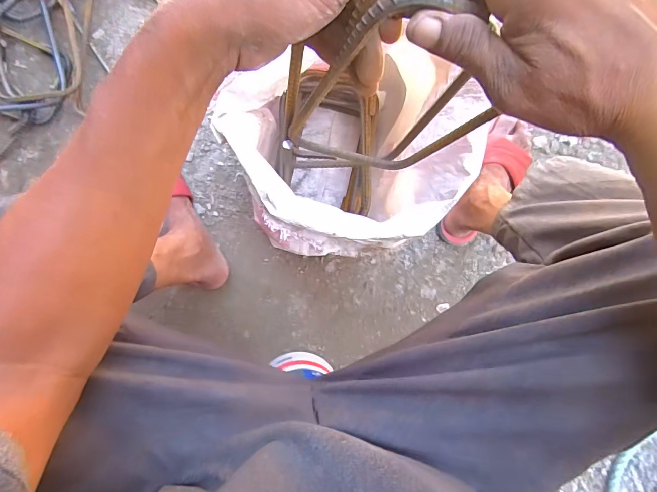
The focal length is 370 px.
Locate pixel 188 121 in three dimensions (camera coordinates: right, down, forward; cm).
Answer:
(-8.6, -7.6, 22.8)

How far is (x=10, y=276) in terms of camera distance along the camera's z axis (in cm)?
19.7

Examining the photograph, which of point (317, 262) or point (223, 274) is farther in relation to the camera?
point (317, 262)

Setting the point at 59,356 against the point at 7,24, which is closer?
the point at 59,356

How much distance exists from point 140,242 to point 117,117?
0.078 metres

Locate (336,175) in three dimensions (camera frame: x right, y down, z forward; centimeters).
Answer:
(1.5, -13.7, 72.3)

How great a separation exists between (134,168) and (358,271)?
0.562 metres

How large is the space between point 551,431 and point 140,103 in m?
0.394

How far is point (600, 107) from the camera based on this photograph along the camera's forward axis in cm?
17.6

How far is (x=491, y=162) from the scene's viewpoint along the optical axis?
68.3 cm

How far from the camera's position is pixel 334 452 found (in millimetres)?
289

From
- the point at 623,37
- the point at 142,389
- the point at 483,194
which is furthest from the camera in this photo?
the point at 483,194

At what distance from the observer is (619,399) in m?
0.290

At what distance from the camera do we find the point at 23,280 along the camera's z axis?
0.648 feet

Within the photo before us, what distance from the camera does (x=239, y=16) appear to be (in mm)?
196

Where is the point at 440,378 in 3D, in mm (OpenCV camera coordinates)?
(101, 119, 335)

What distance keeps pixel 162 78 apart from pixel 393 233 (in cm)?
29.0

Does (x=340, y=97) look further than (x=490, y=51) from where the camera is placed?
Yes

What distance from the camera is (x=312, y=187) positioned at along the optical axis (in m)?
0.724

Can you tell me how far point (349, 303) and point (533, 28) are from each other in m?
0.616

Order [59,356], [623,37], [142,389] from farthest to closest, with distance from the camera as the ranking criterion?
[142,389] > [59,356] > [623,37]

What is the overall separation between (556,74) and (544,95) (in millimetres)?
10

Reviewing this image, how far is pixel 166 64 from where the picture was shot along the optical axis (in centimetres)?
19.8
